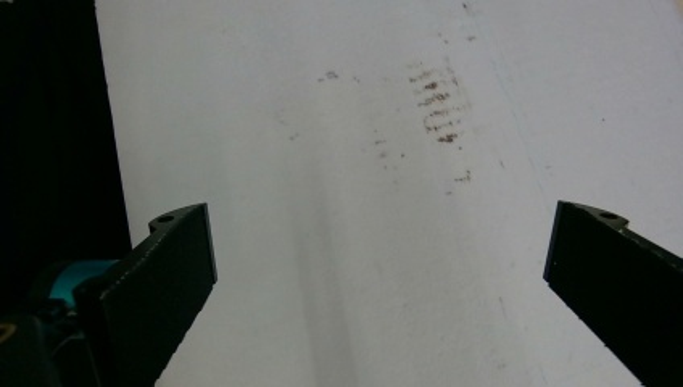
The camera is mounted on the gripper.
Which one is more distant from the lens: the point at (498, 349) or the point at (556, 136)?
The point at (556, 136).
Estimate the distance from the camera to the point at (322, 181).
25.6 centimetres.
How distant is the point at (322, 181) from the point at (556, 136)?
19.6 centimetres.
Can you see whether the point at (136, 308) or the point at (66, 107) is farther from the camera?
The point at (66, 107).
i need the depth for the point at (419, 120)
27.5 centimetres.
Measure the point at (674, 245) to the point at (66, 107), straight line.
53.0 centimetres.
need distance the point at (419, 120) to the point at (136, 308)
24.6 centimetres.
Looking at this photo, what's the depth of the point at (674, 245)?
27.5 centimetres.
